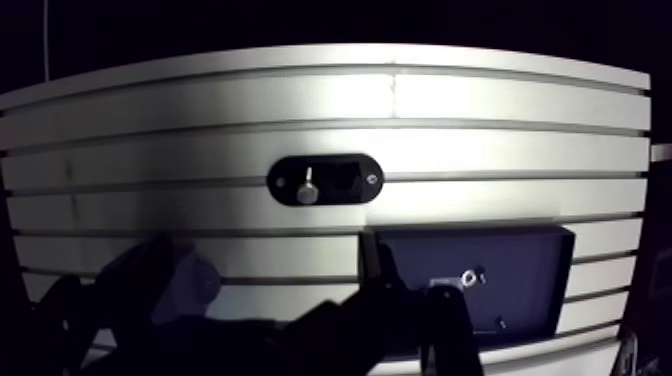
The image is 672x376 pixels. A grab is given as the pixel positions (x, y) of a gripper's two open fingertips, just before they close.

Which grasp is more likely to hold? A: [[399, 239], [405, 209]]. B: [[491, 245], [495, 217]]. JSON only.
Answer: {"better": "B", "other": "off_balance"}

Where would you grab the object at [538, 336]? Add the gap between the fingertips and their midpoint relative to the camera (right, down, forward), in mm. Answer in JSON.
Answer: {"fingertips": [[497, 252], [502, 210]], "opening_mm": 43, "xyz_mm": [166, 33, 354]}

